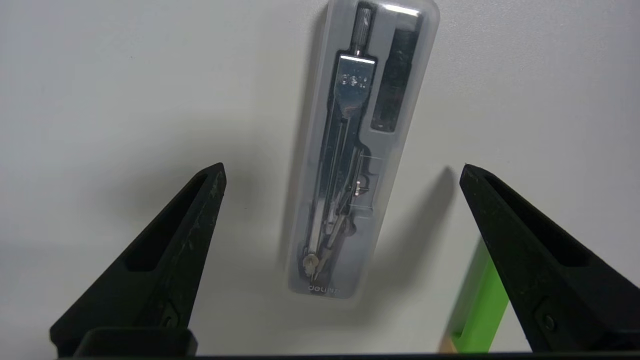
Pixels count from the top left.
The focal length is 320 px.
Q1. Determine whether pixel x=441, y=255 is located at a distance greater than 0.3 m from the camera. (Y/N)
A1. N

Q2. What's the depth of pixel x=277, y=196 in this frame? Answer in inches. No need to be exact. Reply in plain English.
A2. The camera sees pixel x=277, y=196 at a depth of 6 in.

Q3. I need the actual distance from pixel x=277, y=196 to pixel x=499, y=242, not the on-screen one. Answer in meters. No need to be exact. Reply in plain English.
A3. The Euclidean distance from pixel x=277, y=196 to pixel x=499, y=242 measures 0.09 m.

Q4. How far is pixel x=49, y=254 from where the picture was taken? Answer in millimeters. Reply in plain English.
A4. Pixel x=49, y=254 lies at roughly 162 mm from the camera.

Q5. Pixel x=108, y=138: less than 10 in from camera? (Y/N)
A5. Y

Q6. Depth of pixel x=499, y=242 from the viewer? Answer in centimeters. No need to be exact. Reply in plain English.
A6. The distance between the lens and pixel x=499, y=242 is 10 cm.

